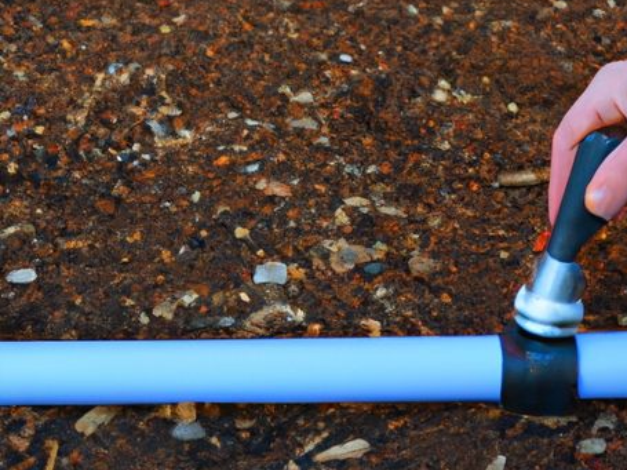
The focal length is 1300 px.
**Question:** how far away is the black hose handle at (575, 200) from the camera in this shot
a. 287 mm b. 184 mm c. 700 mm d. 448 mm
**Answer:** c. 700 mm

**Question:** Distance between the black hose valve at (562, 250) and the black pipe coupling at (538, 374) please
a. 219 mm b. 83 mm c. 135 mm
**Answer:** b. 83 mm

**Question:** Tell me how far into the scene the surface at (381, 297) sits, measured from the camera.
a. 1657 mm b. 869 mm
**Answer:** b. 869 mm

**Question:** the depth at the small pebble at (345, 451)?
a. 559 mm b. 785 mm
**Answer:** b. 785 mm

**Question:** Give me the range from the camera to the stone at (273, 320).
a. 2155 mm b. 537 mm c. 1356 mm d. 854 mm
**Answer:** d. 854 mm

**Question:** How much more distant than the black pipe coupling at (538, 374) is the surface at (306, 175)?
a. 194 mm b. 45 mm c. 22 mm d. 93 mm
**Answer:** a. 194 mm

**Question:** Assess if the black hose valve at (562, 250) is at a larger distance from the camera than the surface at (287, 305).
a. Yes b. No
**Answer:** b. No

